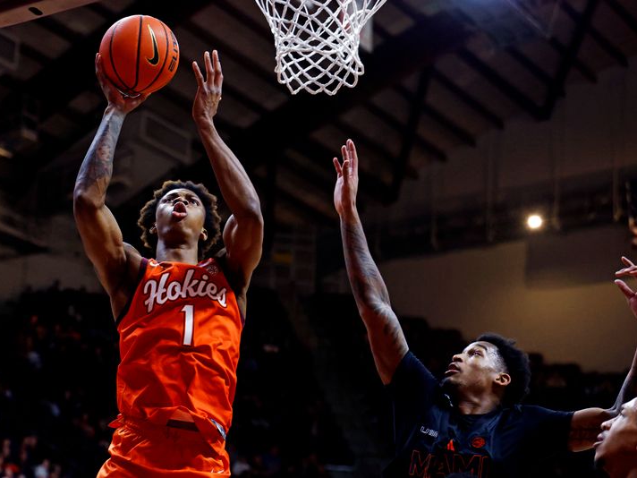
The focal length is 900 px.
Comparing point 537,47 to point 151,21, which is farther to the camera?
point 537,47

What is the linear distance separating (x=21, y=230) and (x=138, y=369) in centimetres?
1186

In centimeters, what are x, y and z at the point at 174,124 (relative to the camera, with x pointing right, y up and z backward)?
(-227, 180, -1416)

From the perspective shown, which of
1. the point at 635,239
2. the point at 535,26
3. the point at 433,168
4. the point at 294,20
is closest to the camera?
the point at 294,20

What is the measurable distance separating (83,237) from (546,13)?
1060 centimetres

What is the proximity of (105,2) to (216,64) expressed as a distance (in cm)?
901

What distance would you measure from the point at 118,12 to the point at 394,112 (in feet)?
16.4

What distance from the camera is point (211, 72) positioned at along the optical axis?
10.7 feet

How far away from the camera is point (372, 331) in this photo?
3266mm

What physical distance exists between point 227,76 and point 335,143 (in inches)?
96.4

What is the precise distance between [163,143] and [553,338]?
6.80m

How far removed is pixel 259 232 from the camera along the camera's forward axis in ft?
10.5

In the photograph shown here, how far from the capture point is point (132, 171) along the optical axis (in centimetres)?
1354

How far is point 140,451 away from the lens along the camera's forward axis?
286 cm

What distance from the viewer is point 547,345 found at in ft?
46.4

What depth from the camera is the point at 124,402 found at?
2.96 metres

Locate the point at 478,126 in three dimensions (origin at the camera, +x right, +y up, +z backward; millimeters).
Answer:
(2776, 1952, -15546)

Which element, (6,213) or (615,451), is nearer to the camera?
(615,451)

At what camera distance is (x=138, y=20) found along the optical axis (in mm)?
3346

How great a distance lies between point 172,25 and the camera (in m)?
11.1

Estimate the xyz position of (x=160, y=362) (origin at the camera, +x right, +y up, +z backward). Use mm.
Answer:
(-520, -408, -2950)

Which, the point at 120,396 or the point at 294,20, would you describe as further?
the point at 294,20

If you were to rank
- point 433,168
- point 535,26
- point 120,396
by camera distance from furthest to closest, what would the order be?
point 433,168
point 535,26
point 120,396
